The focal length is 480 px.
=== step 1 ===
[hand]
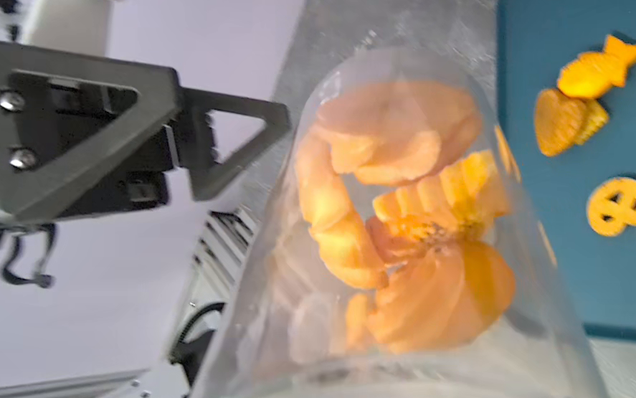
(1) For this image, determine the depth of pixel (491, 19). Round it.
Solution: 45 cm
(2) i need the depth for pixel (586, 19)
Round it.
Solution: 37 cm
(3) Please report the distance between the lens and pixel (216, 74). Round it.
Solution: 69 cm
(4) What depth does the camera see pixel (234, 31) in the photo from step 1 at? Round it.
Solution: 68 cm
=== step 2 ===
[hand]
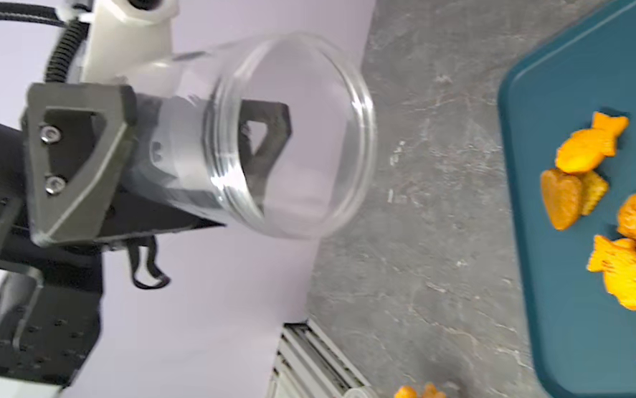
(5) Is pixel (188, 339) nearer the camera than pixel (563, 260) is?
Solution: no
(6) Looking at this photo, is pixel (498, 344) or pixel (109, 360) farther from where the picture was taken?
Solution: pixel (109, 360)
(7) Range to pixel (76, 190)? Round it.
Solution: 21 cm
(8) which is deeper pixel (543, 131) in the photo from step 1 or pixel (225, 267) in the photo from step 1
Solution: pixel (225, 267) in the photo from step 1
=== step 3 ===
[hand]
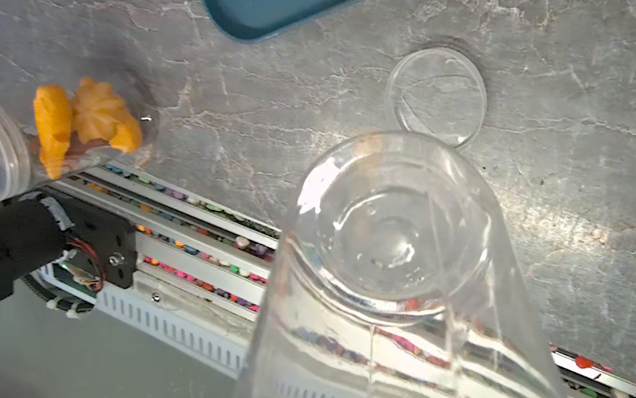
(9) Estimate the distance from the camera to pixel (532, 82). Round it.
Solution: 27 cm
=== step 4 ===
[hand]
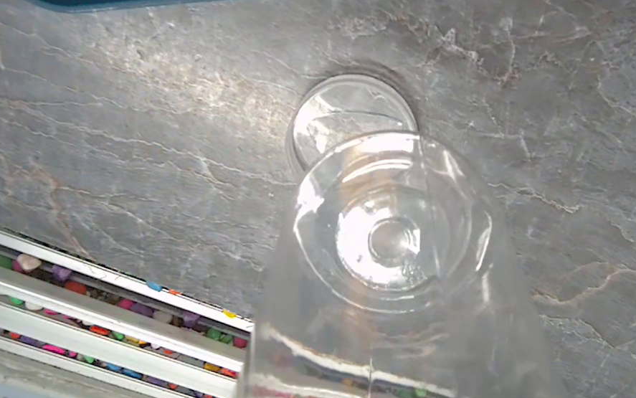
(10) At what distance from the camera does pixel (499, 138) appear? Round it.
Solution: 23 cm
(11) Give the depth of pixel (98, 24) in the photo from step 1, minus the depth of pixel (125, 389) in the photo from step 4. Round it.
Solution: -11 cm
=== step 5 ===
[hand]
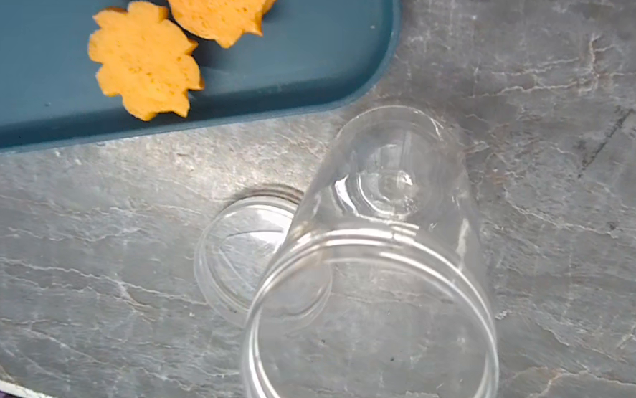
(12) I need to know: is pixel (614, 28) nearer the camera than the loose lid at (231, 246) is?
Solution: yes
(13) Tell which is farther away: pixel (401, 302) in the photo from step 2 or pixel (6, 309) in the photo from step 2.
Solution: pixel (401, 302) in the photo from step 2
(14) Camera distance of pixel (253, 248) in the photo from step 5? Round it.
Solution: 25 cm
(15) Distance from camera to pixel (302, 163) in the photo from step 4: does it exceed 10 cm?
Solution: yes
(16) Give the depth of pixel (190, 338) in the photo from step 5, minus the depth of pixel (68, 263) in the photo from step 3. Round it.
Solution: -27 cm
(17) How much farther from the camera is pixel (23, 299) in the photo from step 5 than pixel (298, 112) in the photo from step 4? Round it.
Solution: 4 cm
